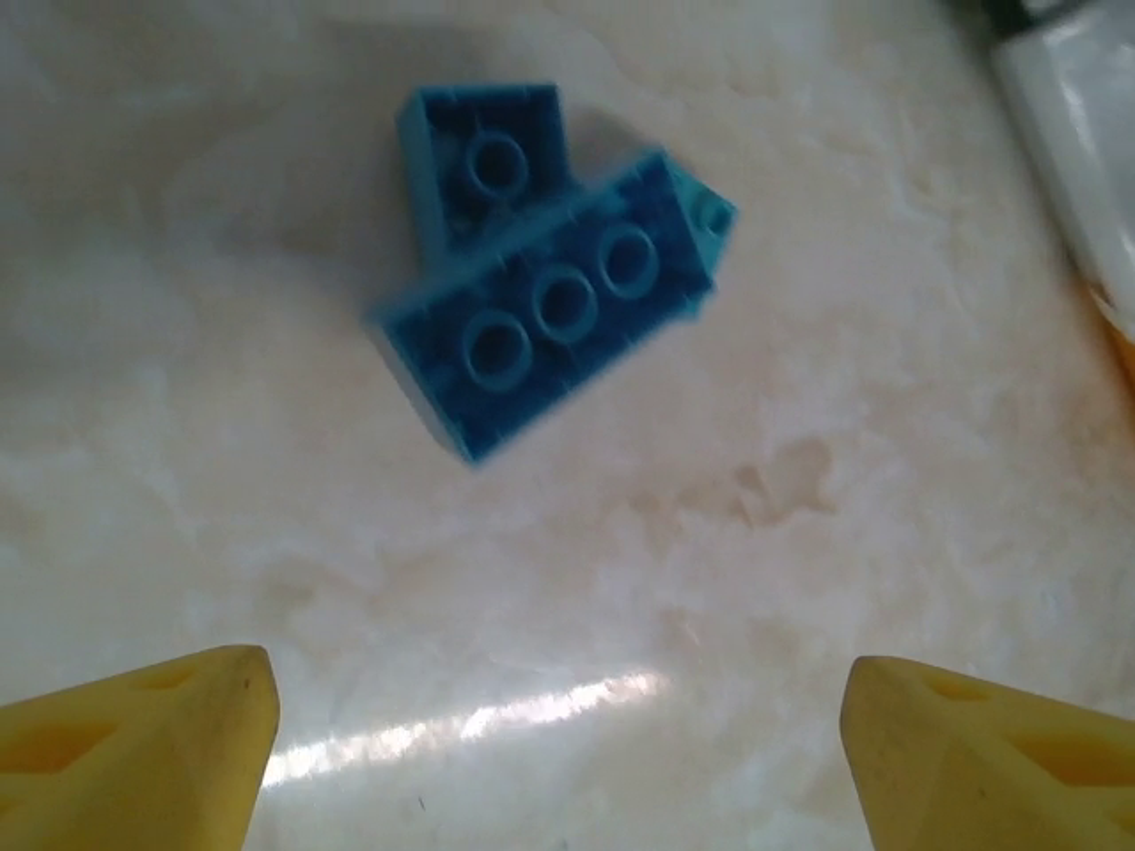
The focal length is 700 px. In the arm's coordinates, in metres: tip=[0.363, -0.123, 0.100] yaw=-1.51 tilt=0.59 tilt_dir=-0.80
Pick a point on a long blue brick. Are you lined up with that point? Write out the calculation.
Long blue brick: pixel (525, 320)
Where the gripper would land: (401, 545)
Offset right in the picture ≈ 0.012 m
Offset up in the picture ≈ 0.051 m
Picture right, in the arm's axes = (cos(yaw), sin(yaw)) = (cos(-1.51), sin(-1.51)) = (0.061, -0.998)
Picture up, in the arm's axes = (-sin(yaw), cos(yaw)) = (0.998, 0.061)
Move = offset right × picture right + offset up × picture up = 0.012 × (0.061, -0.998) + 0.051 × (0.998, 0.061) = (0.052, -0.009) m
Target = tip + move = (0.363, -0.123) + (0.052, -0.009) = (0.415, -0.132) m
Length of the move = √(0.052² + (-0.009)²) = 0.053 m
Lined up (within 0.02 m)? 0.053 ≥ 0.02, so no
